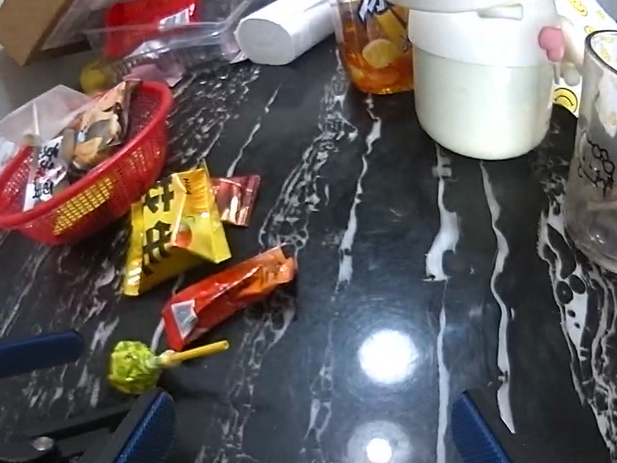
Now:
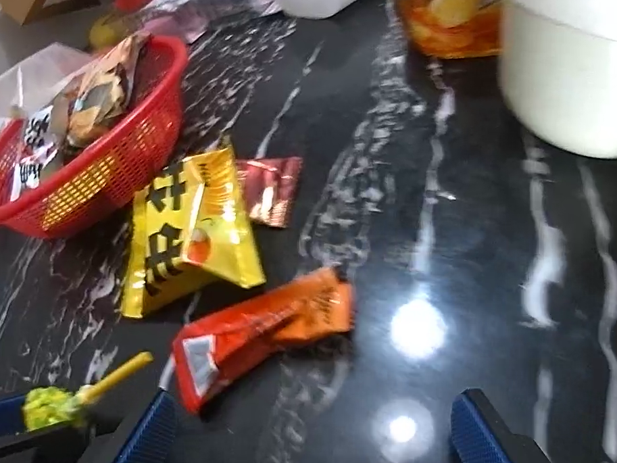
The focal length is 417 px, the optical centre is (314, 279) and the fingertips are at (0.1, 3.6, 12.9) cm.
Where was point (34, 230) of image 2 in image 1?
[46, 236]
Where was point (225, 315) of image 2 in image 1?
[202, 285]
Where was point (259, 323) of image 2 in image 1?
[227, 285]
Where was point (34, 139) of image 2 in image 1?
[47, 162]
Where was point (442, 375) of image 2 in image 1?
[363, 317]
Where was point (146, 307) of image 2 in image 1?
[142, 285]
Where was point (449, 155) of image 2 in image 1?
[375, 167]
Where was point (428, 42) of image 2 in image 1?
[363, 81]
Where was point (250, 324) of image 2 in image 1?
[220, 288]
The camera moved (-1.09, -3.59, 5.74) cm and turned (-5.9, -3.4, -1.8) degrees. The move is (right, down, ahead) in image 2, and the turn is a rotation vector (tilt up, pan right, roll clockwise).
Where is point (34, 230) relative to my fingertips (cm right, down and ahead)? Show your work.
Same point in image 1: (46, 236)
Lens distortion: significant, but it mostly cancels in the depth
Corrected for the turn = (46, 236) rotated by (5.9, 3.4, 1.8) degrees = (78, 186)
Parallax in x = 78 - 34 = 44 px
Pixels from centre = 78 - 314 = -236 px
Depth = (focal length * move right - pixels from centre * move ahead) / parallax = (417 * (-1.09) - (-236) * 5.74) / 44 = (-454.53 - (-1354.64)) / 44 = 900.11 / 44 = 20.5 cm
Right of the camera ~ -16.5 cm
Down from the camera ~ -2.8 cm
Offset = (right, down, depth) - fingertips = (-16.5, -2.8, 20.5) - (0.1, 3.6, 12.9) = (-16.6, -6.4, 7.6) cm
Between the fingers? no
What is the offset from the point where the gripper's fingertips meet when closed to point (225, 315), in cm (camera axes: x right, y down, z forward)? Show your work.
Same point in image 1: (202, 285)
Lens distortion: small
Corrected for the turn = (202, 285) rotated by (5.9, 3.4, 1.8) degrees = (228, 239)
Parallax in y = 239 - 315 = -76 px
Pixels from centre = 239 - 279 = -40 px
Depth = (focal length * move down - pixels from centre * move ahead) / parallax = (417 * (-3.59) - (-40) * 5.74) / (-76) = (-1497.03 - (-229.6)) / (-76) = -1267.43 / (-76) = 16.7 cm
Right of the camera = (x - centre x) * depth / focal length = (225 - 314) * 16.7 / 417 = -3.6 cm
Down from the camera = (y - centre y) * depth / focal length = (315 - 279) * 16.7 / 417 = 1.4 cm
Offset = (right, down, depth) - fingertips = (-3.6, 1.4, 16.7) - (0.1, 3.6, 12.9) = (-3.7, -2.2, 3.8) cm
Between the fingers? no
